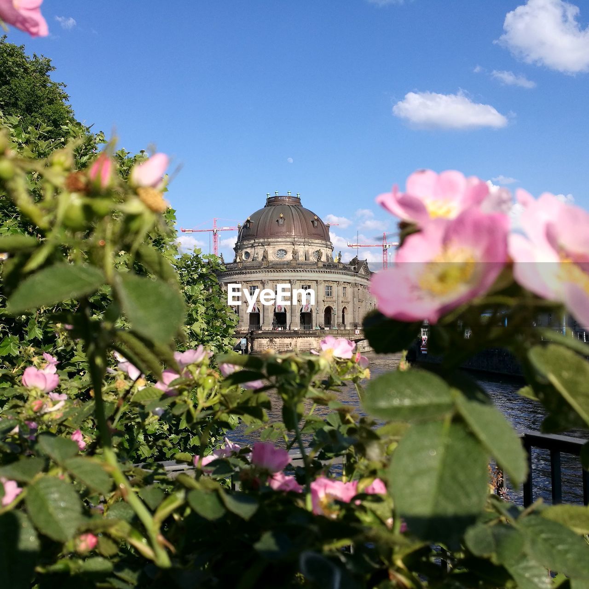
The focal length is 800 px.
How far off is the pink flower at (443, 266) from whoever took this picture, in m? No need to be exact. About 0.29 meters.
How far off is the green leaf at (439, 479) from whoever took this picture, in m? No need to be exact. About 0.29 meters.
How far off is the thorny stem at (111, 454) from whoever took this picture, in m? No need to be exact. About 0.29 meters.
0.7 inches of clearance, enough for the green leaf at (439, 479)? No.
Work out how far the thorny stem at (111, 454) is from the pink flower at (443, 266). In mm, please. About 140 millimeters.
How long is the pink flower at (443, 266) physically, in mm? About 57 millimeters.
